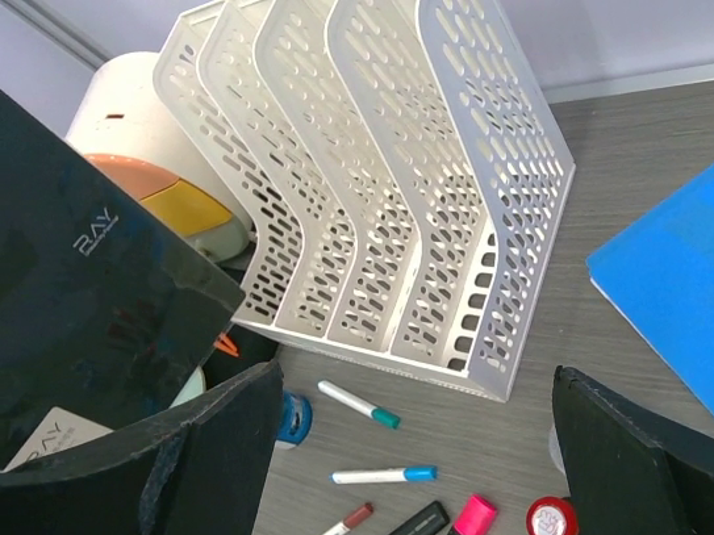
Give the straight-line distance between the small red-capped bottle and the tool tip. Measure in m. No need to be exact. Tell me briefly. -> I'd put it at 0.25 m.
